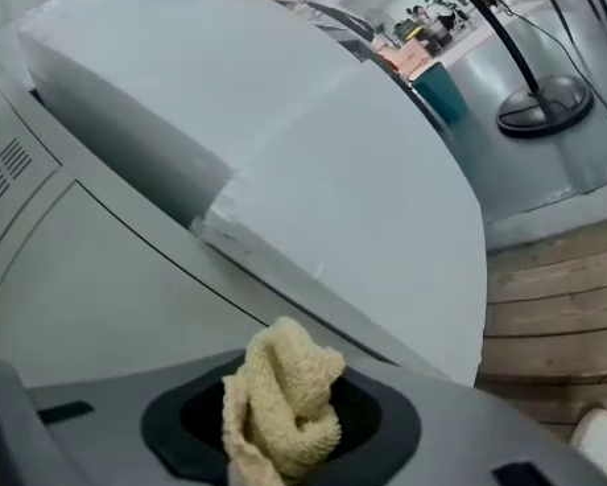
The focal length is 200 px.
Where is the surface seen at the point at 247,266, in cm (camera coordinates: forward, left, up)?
(17.7, 5.1, -2.1)

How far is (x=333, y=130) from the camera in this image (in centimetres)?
18.9

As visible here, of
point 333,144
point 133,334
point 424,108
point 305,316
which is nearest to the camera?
point 133,334

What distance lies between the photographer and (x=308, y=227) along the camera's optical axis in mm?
141

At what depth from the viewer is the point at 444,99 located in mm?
876

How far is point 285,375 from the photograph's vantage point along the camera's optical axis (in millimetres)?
74

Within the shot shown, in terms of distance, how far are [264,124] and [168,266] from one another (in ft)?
0.516

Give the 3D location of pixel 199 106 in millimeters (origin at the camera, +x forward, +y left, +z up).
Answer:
(144, 88, 122)

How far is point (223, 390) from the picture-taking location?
2.54 inches

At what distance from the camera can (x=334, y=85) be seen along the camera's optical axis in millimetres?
228

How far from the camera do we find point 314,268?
0.135m

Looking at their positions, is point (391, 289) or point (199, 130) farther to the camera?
point (391, 289)

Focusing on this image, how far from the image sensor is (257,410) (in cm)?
6.2

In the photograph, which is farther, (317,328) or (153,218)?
(317,328)

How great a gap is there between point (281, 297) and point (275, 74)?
0.264m

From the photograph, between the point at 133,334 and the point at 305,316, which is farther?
the point at 305,316

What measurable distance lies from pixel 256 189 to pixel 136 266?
12.4 cm

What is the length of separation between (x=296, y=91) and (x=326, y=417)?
0.977 feet

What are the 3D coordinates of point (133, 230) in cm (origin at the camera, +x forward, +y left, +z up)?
(14.2, 14.9, 1.3)

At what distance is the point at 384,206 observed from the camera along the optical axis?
198 mm

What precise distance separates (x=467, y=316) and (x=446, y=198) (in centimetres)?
20.8

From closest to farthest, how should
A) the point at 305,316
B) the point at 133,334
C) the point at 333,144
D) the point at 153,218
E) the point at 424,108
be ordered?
the point at 133,334 → the point at 153,218 → the point at 333,144 → the point at 305,316 → the point at 424,108

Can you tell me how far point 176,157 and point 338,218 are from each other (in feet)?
0.510
